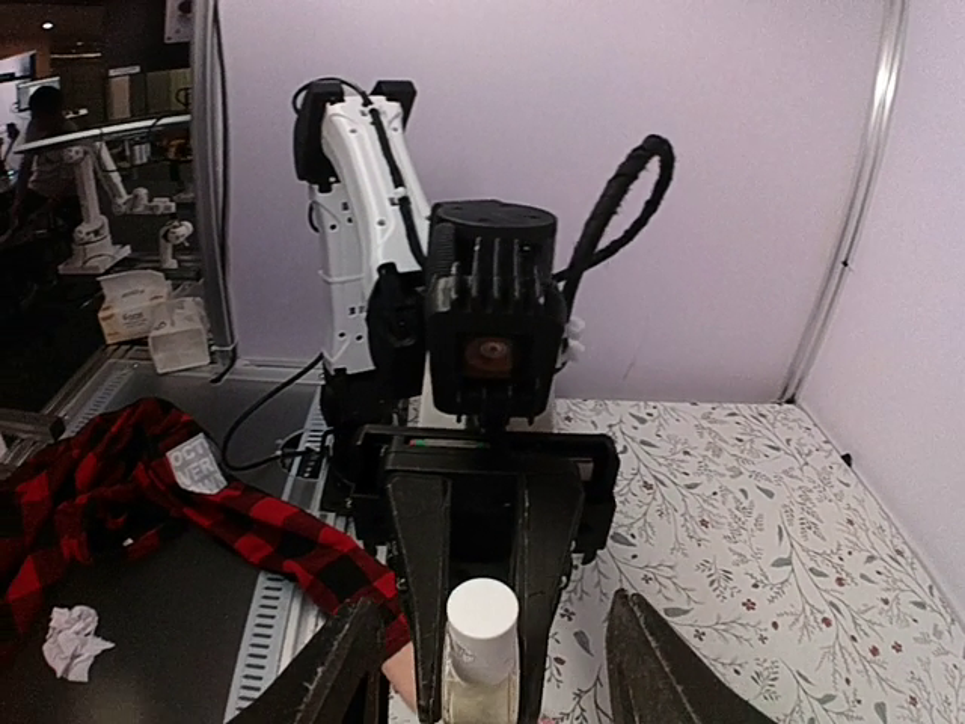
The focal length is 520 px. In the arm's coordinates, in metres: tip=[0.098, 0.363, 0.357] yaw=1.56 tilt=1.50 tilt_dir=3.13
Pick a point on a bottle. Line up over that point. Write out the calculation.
Bottle: at (480, 655)
Going straight down, the gripper lands at: (487, 639)
Error right in the image ≈ -0.001 m
Error up in the image ≈ 0.000 m
Image right, in the arm's axes = (cos(yaw), sin(yaw)) = (cos(1.56), sin(1.56)) = (0.011, 1.000)
Image up, in the arm's axes = (-sin(yaw), cos(yaw)) = (-1.000, 0.011)
Move = error right × image right + error up × image up = -0.001 × (0.011, 1.000) + 0.000 × (-1.000, 0.011) = (0.000, -0.001) m
New position = tip + move = (0.098, 0.363) + (0.000, -0.001) = (0.098, 0.362) m
Length of the move = √(0.000² + (-0.001)²) = 0.001 m
Lined up before the move (within 0.02 m)? 0.001 < 0.02, so yes
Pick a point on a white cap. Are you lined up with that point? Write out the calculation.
White cap: at (484, 607)
Going straight down, the gripper lands at: (487, 639)
Error right in the image ≈ -0.001 m
Error up in the image ≈ 0.007 m
Image right, in the arm's axes = (cos(yaw), sin(yaw)) = (cos(1.56), sin(1.56)) = (0.011, 1.000)
Image up, in the arm's axes = (-sin(yaw), cos(yaw)) = (-1.000, 0.011)
Move = error right × image right + error up × image up = -0.001 × (0.011, 1.000) + 0.007 × (-1.000, 0.011) = (-0.007, -0.001) m
New position = tip + move = (0.098, 0.363) + (-0.007, -0.001) = (0.091, 0.362) m
Length of the move = √((-0.007)² + (-0.001)²) = 0.007 m
Lined up (within 0.02 m)? 0.007 < 0.02, so yes
